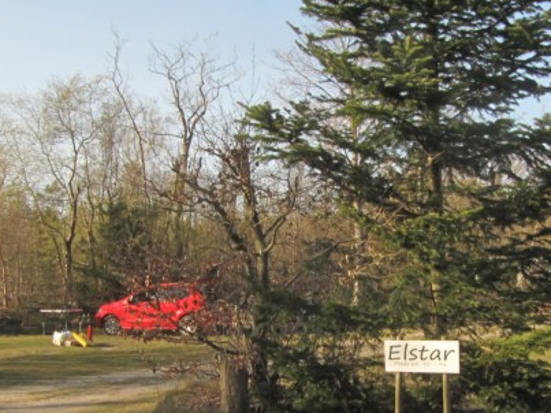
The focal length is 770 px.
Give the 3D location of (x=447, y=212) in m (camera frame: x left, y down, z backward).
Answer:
(-1.91, 0.07, -8.47)

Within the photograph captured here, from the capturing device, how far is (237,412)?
31.6ft

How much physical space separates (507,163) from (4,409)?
9.38 metres

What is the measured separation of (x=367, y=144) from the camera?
29.5ft

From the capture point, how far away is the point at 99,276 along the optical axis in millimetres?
10856

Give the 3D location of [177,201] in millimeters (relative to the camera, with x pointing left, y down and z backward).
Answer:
(1246, -54, -10121)

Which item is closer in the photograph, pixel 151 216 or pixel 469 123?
pixel 469 123

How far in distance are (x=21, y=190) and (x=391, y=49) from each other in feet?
132

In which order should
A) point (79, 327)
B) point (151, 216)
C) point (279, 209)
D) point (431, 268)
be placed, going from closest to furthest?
point (431, 268) < point (279, 209) < point (151, 216) < point (79, 327)

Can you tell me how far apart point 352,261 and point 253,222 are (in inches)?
58.1

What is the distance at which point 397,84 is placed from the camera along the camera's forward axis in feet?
27.7

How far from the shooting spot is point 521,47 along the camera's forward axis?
8.69 m

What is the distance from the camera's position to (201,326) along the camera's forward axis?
9461mm

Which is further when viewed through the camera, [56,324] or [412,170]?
[56,324]

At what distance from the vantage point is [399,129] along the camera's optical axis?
28.5 feet

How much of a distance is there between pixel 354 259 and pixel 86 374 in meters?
10.7

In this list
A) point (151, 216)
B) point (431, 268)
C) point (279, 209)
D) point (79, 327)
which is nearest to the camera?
point (431, 268)

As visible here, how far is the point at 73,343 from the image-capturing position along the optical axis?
24.7 meters

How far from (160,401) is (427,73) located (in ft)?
22.6

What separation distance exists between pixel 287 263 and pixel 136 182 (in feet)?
8.84

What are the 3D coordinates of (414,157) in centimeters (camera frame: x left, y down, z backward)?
(-165, -57, -908)

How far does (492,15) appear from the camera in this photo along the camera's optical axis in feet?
28.9

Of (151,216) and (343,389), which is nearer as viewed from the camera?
(343,389)
